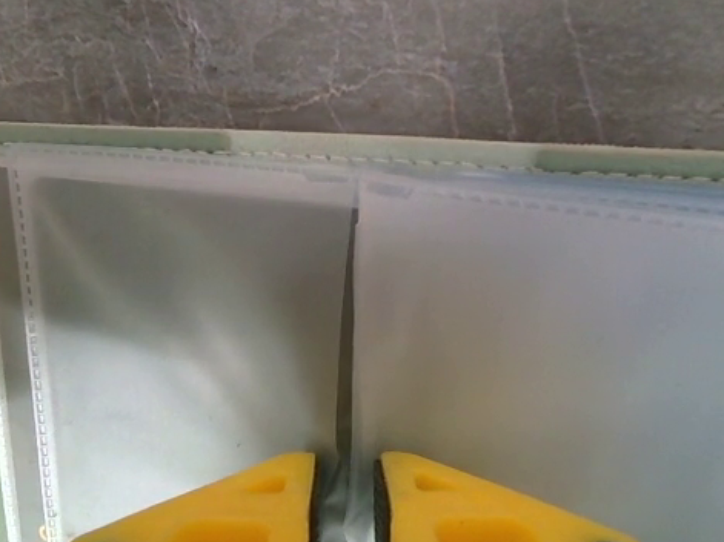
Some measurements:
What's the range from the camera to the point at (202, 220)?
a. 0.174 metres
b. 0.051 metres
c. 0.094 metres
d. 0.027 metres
c
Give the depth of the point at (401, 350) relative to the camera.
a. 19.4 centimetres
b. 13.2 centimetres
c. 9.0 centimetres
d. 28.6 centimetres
c
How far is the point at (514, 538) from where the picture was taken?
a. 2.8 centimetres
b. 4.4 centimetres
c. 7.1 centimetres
c
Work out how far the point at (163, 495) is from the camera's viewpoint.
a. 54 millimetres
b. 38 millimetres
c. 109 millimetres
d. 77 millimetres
c
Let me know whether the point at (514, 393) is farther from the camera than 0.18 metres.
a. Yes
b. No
b
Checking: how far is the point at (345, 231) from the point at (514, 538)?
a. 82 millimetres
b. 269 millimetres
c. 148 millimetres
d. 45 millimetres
d
